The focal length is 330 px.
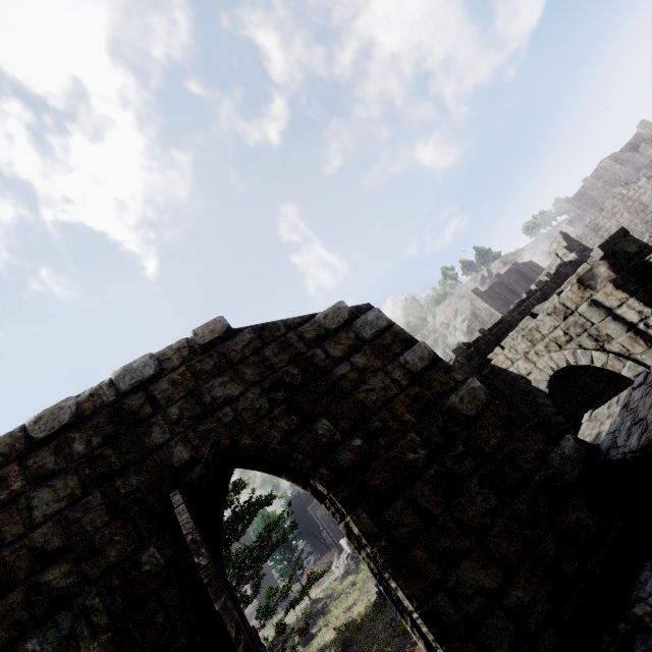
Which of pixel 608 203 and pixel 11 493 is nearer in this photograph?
pixel 11 493

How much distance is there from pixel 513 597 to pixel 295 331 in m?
4.32

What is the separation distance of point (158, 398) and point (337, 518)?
2994 millimetres

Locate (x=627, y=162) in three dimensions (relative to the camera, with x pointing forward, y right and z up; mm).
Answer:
(70500, 65102, 35360)

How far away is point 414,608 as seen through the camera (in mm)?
3582

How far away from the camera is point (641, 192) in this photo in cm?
2455

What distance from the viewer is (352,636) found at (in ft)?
45.9

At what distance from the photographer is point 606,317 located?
7.70 metres

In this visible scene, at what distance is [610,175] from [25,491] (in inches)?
4012

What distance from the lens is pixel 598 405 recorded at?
10.5 m

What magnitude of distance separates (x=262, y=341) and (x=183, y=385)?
1328 mm

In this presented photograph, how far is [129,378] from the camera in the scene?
4.83 meters

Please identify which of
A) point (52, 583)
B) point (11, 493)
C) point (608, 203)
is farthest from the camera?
point (608, 203)

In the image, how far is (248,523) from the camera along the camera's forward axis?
9.62 m

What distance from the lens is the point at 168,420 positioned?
4566mm

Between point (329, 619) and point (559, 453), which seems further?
point (329, 619)

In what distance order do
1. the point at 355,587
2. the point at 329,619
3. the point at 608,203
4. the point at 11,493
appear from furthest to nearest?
1. the point at 608,203
2. the point at 355,587
3. the point at 329,619
4. the point at 11,493

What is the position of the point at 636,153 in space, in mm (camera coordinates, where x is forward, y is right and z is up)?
(69500, 66134, 36813)

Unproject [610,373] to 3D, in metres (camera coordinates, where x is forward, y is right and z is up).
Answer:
(11.31, 9.88, -1.64)

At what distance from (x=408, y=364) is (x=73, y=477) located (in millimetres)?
4783

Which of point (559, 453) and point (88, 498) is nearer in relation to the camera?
point (88, 498)

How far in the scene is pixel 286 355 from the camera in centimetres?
519

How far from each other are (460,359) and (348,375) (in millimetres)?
8784
